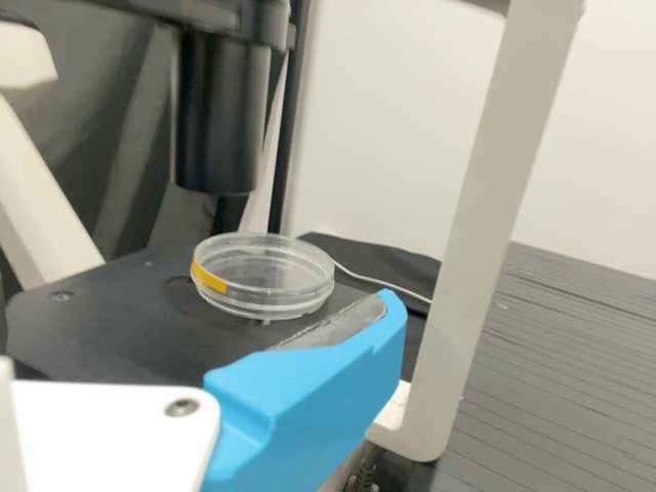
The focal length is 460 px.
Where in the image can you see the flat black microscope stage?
(114, 328)

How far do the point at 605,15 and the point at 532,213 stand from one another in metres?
0.30

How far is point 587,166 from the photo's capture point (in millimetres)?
707

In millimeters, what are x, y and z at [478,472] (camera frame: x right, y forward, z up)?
(73, 227, -111)

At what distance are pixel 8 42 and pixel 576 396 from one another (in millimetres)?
429

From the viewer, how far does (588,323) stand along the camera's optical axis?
0.45m

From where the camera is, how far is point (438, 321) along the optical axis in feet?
0.64

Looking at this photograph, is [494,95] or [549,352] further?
[549,352]

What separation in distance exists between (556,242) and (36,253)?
27.95 inches

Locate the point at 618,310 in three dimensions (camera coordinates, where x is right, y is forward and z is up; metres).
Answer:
(0.311, 0.497, -0.069)

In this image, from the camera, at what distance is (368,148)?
2.626 ft

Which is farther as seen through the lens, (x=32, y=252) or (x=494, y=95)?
(x=32, y=252)

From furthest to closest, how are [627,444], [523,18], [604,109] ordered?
[604,109], [627,444], [523,18]

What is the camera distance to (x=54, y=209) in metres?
0.29

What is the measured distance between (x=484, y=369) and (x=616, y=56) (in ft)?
1.92

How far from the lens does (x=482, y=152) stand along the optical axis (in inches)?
6.82

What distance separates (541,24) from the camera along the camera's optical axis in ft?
0.50

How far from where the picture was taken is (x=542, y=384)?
1.046 feet
